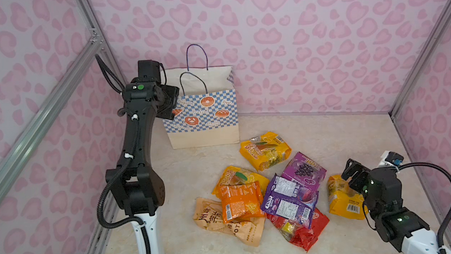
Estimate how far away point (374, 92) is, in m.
1.190
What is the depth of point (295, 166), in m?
0.966
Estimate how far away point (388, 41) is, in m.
0.997
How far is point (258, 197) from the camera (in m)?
0.897
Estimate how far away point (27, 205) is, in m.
0.670
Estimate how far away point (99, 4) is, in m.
0.874
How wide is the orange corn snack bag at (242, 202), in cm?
14.3
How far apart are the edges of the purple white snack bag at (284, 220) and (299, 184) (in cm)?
12.9
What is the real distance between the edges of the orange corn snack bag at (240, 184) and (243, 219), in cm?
11.5
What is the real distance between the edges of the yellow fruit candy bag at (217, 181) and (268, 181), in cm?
18.3
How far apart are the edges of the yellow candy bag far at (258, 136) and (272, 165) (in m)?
0.143
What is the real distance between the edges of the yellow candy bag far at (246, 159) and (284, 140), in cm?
17.0
